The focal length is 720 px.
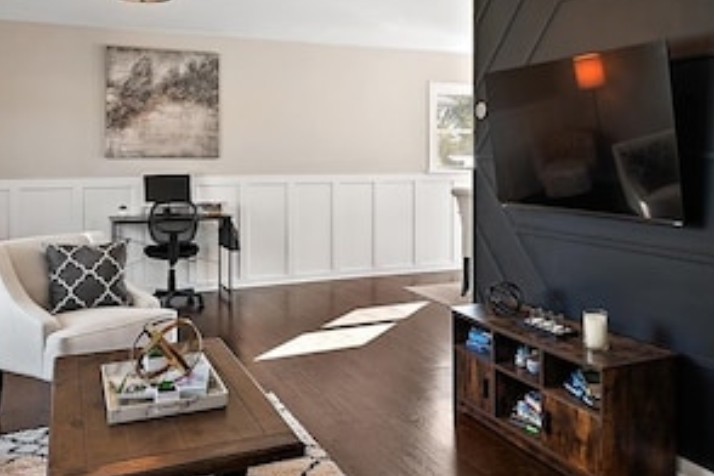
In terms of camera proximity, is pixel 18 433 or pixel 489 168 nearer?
pixel 18 433

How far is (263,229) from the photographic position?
716cm

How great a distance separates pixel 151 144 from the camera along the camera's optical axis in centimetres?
676

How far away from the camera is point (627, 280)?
10.5 ft

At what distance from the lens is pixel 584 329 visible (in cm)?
308

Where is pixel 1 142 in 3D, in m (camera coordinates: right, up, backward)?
(-3.03, 0.85, -6.32)

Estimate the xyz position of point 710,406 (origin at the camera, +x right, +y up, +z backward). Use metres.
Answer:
(1.37, -0.64, -2.82)

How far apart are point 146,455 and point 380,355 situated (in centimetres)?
270

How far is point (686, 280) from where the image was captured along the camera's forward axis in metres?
2.87

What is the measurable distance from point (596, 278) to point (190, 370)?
6.20 feet

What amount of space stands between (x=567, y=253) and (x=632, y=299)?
49 centimetres

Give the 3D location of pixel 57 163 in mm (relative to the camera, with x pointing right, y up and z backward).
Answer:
(-2628, 680, -6506)

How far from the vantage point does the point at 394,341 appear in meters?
5.11

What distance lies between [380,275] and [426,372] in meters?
3.23

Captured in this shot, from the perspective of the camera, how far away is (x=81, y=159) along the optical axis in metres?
6.58

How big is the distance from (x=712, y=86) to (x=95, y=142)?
5.41 meters

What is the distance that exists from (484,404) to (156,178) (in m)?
4.06

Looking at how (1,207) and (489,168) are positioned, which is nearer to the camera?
(489,168)

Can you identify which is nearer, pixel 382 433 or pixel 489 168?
pixel 382 433

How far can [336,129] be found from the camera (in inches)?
294

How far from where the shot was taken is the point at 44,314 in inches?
145

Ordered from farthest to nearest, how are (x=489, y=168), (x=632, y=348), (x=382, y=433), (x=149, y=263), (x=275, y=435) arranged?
(x=149, y=263) > (x=489, y=168) > (x=382, y=433) > (x=632, y=348) > (x=275, y=435)

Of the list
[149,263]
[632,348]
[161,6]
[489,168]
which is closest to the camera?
[632,348]
